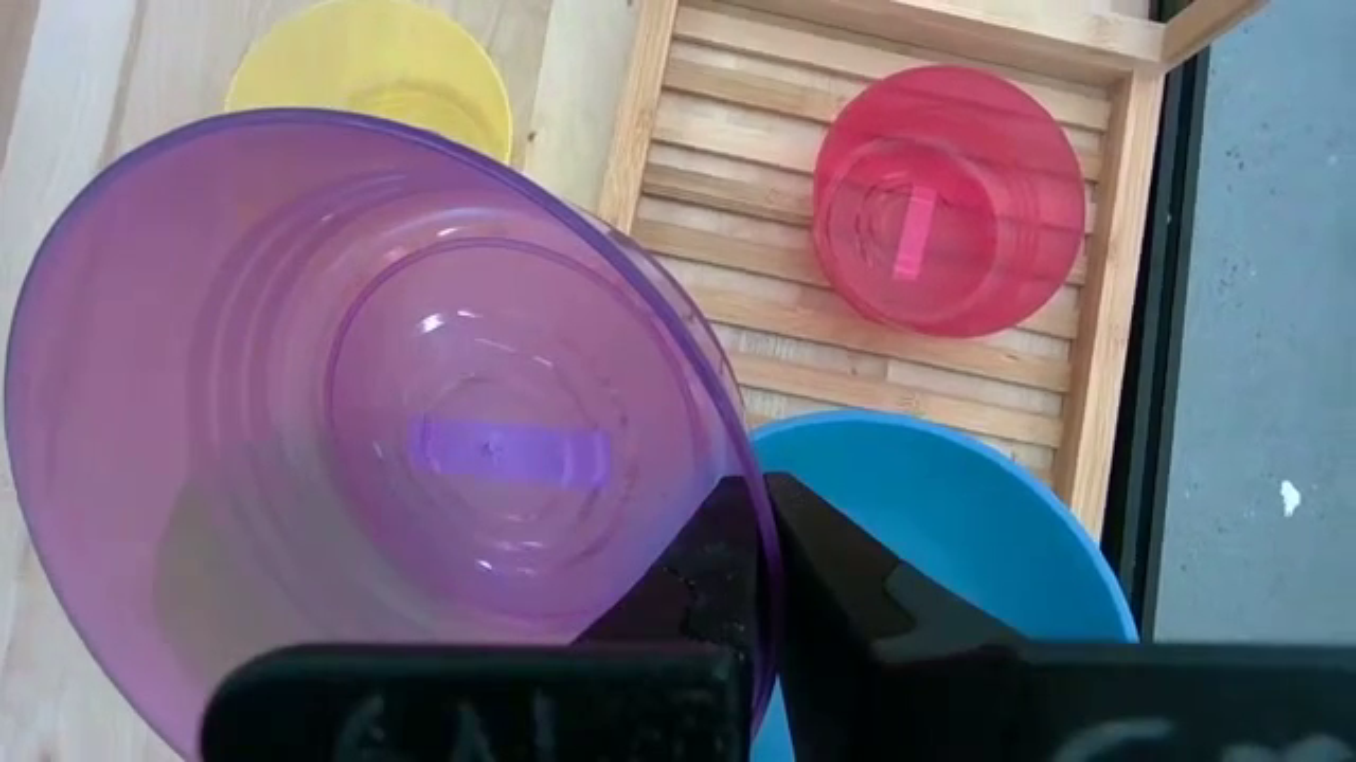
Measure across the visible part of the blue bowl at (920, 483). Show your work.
Physical span ≈ 10.3 cm
Opposite edges: (809, 415), (1135, 625)
Span in pixels = √((1135 - 809)² + (625 - 415)²) = 388 px
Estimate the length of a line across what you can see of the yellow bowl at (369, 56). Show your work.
Physical span ≈ 10.2 cm
Opposite edges: (256, 44), (504, 90)
Span in pixels = √((504 - 256)² + (90 - 44)²) = 252 px
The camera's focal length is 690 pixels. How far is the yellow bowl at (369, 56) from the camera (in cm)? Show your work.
Depth = focal length · physical span / span in pixels = 690 · 10.2 / 252 = 27.9 cm
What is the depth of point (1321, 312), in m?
1.240
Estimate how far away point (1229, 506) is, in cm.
120.6
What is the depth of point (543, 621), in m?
0.138
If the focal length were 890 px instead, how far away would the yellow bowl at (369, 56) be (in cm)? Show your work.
Depth = focal length · physical span / span in pixels = 890 · 10.2 / 252 = 36.0 cm
